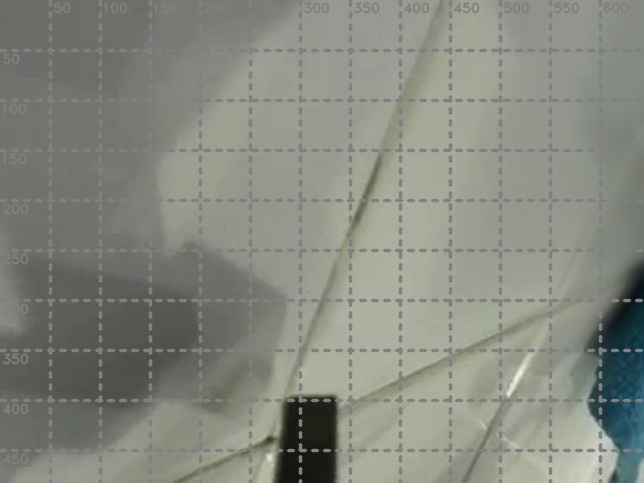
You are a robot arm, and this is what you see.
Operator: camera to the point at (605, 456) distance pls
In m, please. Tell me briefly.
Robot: The point at (605, 456) is at a depth of 0.423m.
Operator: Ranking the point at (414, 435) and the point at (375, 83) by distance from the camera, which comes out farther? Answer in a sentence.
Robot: Of the two, the point at (414, 435) and the point at (375, 83), the farther is the point at (414, 435).
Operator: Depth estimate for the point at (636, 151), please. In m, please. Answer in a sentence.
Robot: From where the picture was taken, the point at (636, 151) is about 0.266m away.
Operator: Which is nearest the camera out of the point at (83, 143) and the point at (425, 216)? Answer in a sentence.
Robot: Of the two, the point at (83, 143) and the point at (425, 216), the one nearest the camera is the point at (83, 143).
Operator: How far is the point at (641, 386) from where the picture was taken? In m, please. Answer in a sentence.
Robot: In camera coordinates, the point at (641, 386) has a depth of 0.321m.
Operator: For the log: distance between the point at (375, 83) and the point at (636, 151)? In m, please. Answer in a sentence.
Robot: Between the point at (375, 83) and the point at (636, 151), the distance is 0.128m.
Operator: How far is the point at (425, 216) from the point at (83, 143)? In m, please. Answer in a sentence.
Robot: The estimated distance from the point at (83, 143) to the point at (425, 216) is 0.086m.
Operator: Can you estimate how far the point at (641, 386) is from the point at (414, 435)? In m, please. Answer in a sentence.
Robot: A string stretched from the point at (414, 435) to the point at (641, 386) would measure 0.103m.
